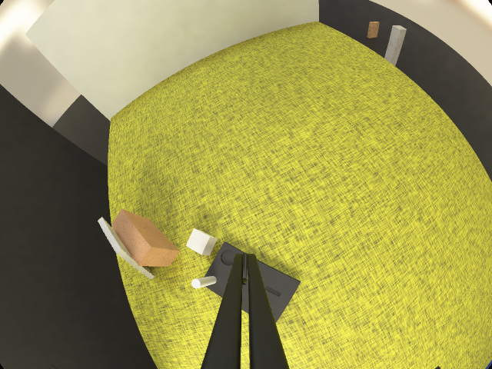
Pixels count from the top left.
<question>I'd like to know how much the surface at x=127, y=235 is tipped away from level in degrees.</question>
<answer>0</answer>
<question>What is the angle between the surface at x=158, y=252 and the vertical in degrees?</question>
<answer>0</answer>
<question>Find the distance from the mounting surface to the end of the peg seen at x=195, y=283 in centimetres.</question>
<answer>6</answer>
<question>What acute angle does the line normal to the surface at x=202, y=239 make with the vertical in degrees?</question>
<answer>1</answer>
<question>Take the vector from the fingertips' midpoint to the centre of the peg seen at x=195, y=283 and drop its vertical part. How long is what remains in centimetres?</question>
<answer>10</answer>
